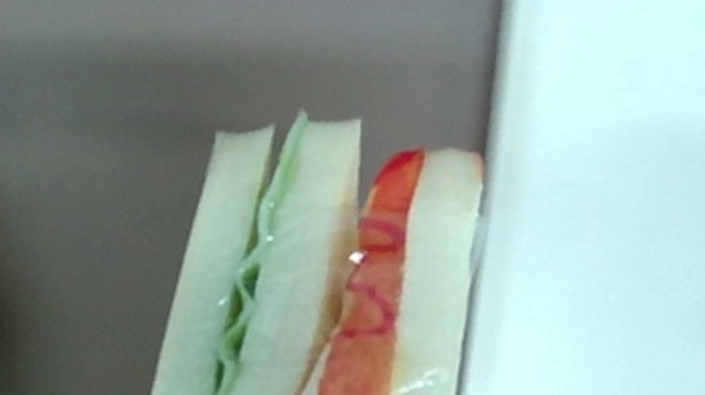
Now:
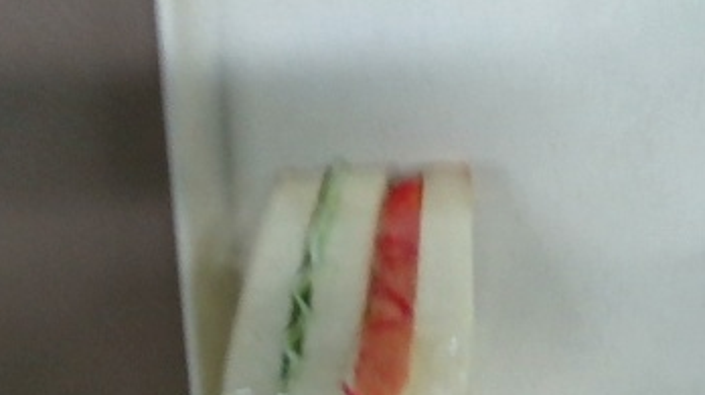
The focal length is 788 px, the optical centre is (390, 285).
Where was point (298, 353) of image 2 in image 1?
moved
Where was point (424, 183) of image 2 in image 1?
moved
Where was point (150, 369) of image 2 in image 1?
hidden
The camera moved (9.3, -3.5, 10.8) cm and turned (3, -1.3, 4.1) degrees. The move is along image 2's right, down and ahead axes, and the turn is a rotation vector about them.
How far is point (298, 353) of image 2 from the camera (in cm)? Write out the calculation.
In image 1: it moved, so can't triangulate
Depth ≈ 14.2 cm
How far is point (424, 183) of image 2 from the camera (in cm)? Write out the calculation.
In image 1: it moved, so can't triangulate
Depth ≈ 18.1 cm
